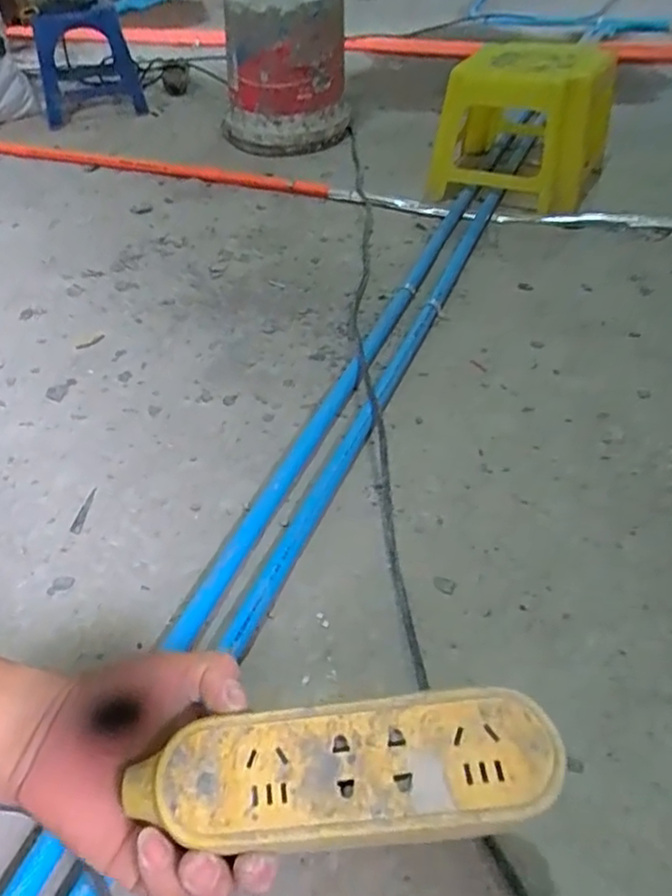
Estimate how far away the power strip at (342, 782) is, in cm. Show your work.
Edges: (120, 793), (566, 754)
Actual size ≈ 19.8 cm
Size in pixels = √((566 − 120)² + (793 − 754)²) = 448 px
Focal length ≈ 630 px
Depth = focal length × actual size ÷ size in pixels = 630 × 19.8 ÷ 448 = 27.8 cm
